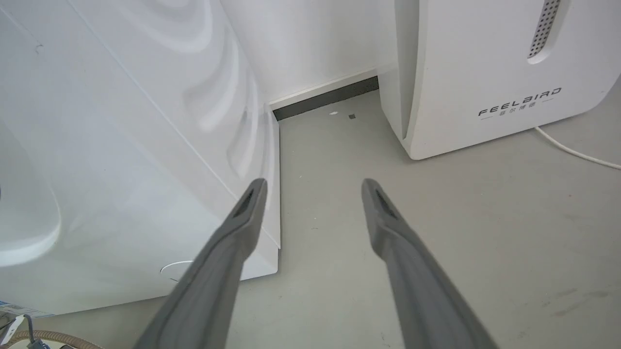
depth to the point at (99, 206): 24 cm.
camera-to-white FEELBIRD appliance near (485, 72) distance: 35 cm.
the point at (46, 197) distance to camera: 25 cm.
